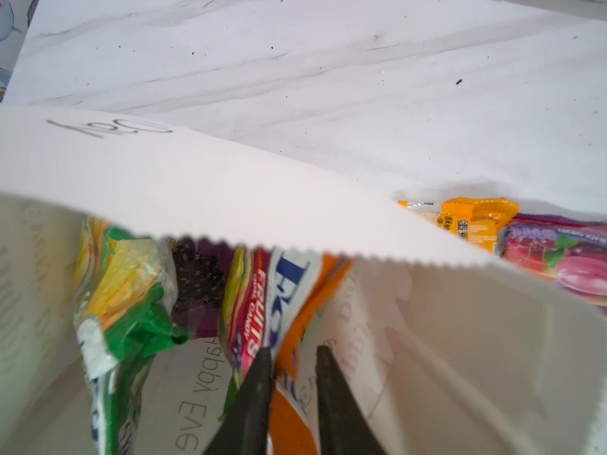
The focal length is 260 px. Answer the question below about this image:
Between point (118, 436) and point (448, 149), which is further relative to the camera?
point (448, 149)

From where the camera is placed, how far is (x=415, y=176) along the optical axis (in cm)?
31.4

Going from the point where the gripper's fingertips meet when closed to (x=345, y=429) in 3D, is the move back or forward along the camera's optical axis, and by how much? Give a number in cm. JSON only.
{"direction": "back", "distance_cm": 3.5}

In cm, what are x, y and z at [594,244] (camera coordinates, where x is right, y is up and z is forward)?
(29.3, -1.6, 27.3)

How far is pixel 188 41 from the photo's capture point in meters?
0.339

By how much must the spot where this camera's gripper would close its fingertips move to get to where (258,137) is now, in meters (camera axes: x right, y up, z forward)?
(-0.054, 0.158, 0.230)

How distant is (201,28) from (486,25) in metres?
0.372

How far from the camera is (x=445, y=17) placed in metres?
0.321

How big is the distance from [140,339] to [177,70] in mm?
363

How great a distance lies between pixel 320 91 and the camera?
325mm

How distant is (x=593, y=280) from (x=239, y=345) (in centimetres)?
34.3

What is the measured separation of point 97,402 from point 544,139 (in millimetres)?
447

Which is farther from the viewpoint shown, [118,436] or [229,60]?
[229,60]

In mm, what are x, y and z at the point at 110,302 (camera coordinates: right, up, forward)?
(-74, -27, 96)

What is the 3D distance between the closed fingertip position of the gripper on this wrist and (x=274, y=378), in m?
0.011

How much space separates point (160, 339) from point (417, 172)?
307 mm

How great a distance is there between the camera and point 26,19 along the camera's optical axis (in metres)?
0.390

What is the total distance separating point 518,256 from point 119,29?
1.914 ft

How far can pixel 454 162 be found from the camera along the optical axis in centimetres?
31.2

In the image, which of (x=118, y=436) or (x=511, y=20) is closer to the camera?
(x=118, y=436)

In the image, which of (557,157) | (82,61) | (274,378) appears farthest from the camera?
(82,61)

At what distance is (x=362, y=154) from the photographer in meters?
0.318

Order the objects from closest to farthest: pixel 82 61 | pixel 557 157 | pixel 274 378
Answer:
pixel 274 378 < pixel 557 157 < pixel 82 61

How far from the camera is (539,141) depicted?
30.8 centimetres

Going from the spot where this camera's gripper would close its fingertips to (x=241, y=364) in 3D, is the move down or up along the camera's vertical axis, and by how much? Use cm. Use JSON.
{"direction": "down", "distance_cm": 2.5}

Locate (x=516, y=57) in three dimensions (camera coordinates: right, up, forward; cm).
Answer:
(25.9, 19.5, 31.4)

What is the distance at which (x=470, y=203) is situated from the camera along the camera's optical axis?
0.287 m
